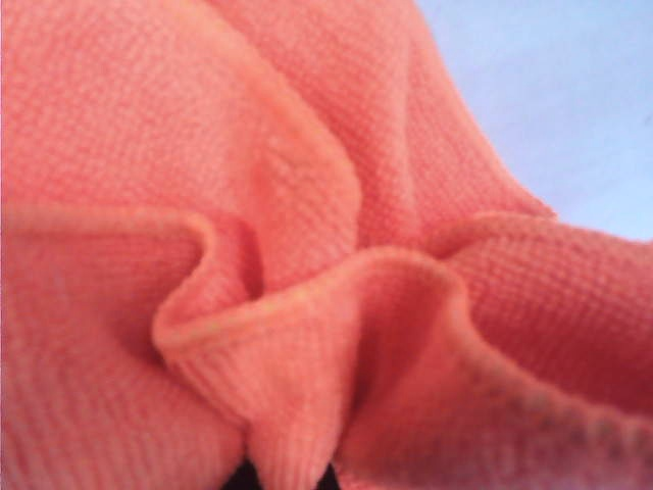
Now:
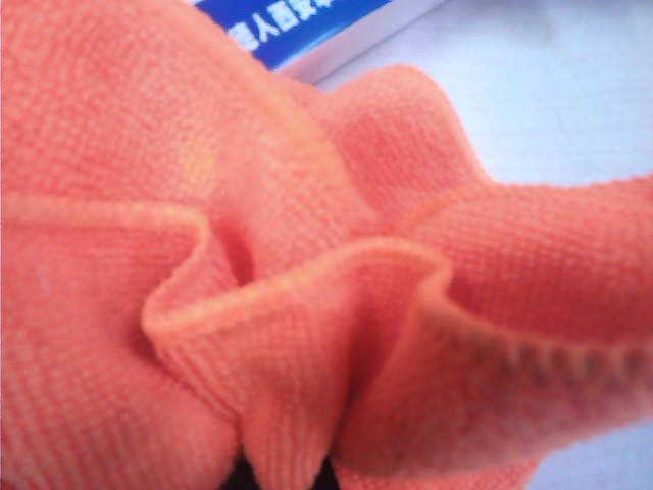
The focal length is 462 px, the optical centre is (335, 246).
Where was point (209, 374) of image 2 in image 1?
moved
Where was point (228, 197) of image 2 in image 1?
moved
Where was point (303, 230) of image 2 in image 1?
moved
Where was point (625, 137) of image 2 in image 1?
out of view
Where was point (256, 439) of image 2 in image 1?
moved
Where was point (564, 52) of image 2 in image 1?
out of view
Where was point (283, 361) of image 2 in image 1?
moved
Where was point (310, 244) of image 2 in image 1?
moved
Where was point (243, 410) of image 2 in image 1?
moved
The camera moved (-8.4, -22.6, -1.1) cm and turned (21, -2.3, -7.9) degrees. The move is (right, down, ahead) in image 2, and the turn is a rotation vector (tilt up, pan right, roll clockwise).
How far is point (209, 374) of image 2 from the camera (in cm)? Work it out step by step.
In image 1: it moved, so can't triangulate
Estimated depth ≈ 7.5 cm
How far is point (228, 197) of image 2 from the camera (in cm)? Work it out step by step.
In image 1: it moved, so can't triangulate
Estimated depth ≈ 8.5 cm
